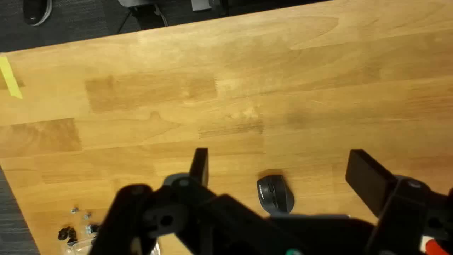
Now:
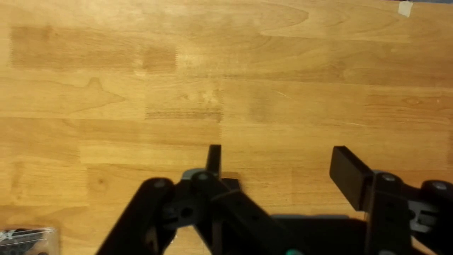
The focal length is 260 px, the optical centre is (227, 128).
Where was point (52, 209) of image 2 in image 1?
hidden
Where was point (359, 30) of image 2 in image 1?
[396, 25]
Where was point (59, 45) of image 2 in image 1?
[121, 90]
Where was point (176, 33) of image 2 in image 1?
[212, 63]
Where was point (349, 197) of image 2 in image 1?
on the gripper
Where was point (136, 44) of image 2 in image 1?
[180, 78]
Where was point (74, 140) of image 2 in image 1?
[150, 160]
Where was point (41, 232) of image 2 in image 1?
hidden
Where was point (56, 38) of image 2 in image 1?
[118, 84]
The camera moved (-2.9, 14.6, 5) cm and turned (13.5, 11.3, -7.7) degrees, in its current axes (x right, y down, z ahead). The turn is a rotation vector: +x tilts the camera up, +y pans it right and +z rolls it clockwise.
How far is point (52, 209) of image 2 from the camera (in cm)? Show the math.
Same point in image 1: hidden, so can't triangulate
Depth by eye ≈ 46.0 cm
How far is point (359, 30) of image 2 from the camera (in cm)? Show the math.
Same point in image 1: (396, 25)
Lens distortion: small
Corrected for the turn = (396, 25) rotated by (-13.5, -11.3, 7.7) degrees = (331, 114)
Parallax in y = 114 - 30 = 84 px
Pixels from centre = 114 - 128 = -14 px
Depth = (focal length × move down - pixels from centre × move ahead) / parallax = (260 × 14.6 - (-14) × 5) / 84 = (3796 - (-70)) / 84 = 3866 / 84 = 46.0 cm
